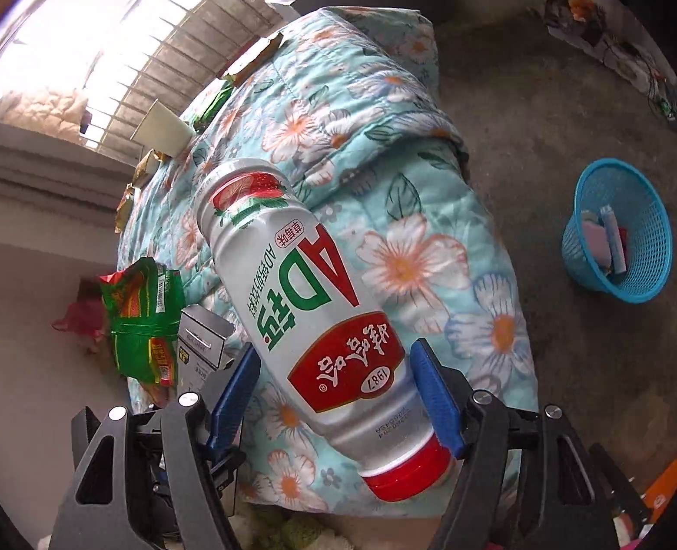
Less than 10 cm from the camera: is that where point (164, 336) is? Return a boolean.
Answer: false
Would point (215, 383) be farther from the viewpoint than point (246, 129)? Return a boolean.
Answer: false
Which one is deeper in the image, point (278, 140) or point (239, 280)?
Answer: point (278, 140)
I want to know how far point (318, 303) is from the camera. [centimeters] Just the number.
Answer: 10.3
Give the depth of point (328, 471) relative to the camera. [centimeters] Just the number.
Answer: 14.7
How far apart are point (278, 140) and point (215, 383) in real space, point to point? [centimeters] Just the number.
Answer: 19.3
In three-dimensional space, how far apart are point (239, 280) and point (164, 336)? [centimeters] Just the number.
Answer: 20.4
